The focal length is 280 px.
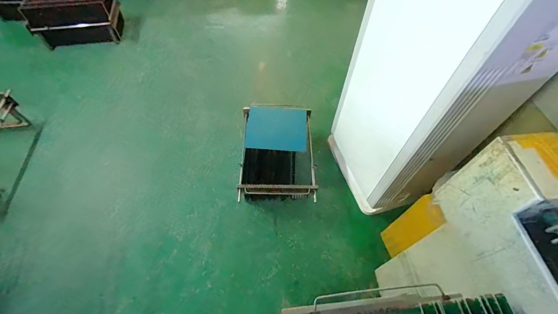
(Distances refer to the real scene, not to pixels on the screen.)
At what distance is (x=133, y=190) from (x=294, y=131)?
1039 mm

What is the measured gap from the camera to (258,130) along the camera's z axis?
1633 millimetres

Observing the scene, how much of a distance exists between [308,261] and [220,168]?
76.7cm

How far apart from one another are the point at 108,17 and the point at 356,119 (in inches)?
82.66

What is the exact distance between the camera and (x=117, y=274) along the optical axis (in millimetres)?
1434

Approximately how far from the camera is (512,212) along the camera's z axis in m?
0.543

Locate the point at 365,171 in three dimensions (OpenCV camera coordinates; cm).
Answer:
(48.6, 8.3, 155.4)

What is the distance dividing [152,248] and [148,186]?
0.394 m

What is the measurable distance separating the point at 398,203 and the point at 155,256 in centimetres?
137.2

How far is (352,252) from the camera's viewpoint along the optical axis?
1.527m

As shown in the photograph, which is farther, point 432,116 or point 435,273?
point 432,116

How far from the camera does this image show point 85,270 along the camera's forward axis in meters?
1.442

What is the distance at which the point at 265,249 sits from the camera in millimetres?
1513

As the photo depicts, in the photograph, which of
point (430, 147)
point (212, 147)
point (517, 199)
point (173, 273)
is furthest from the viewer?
point (212, 147)

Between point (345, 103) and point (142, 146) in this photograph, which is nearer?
point (345, 103)

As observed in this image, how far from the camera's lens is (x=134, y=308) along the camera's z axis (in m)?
1.343

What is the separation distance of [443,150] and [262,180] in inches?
35.70

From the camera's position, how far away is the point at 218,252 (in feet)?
4.880

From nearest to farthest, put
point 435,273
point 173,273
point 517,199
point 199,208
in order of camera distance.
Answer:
point 517,199 < point 435,273 < point 173,273 < point 199,208

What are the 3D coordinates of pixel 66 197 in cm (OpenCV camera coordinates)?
(-126.2, 24.1, 163.8)

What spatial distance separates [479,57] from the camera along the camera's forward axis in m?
0.725

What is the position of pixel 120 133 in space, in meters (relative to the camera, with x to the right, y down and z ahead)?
(-1.093, -0.162, 1.900)

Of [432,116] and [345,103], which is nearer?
[432,116]
